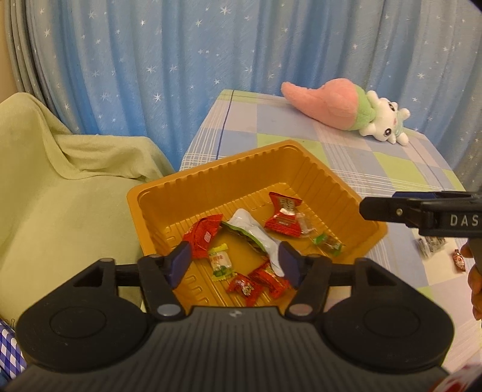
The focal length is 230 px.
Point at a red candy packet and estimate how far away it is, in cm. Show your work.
Position in the image: (203, 230)
Opposite edges: (189, 229), (212, 238)
Apparent span = sqrt((212 - 189)**2 + (238 - 229)**2) = 25 px
True span ~ 3.1 cm
Depth = focal length * true span / apparent span = 230 * 3.1 / 25 = 28.5 cm
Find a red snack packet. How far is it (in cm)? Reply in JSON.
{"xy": [241, 285], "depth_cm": 23.3}
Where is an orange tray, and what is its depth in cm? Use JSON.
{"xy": [166, 206], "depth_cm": 28.9}
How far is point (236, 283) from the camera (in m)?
0.235
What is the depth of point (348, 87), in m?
0.466
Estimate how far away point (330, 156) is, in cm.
44.8
